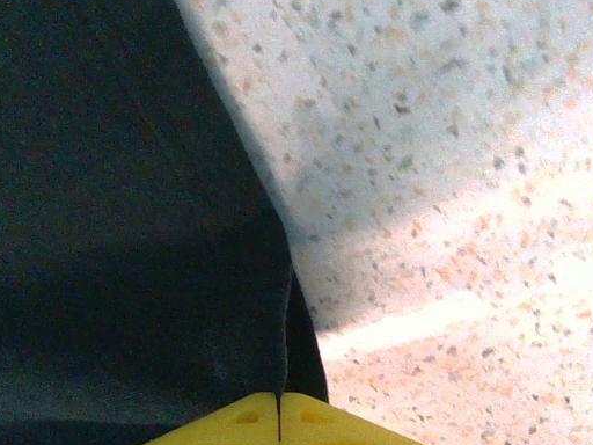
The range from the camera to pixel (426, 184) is 4.4 inches.
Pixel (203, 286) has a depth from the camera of 5.0 inches.
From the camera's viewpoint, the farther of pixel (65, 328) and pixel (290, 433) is pixel (65, 328).
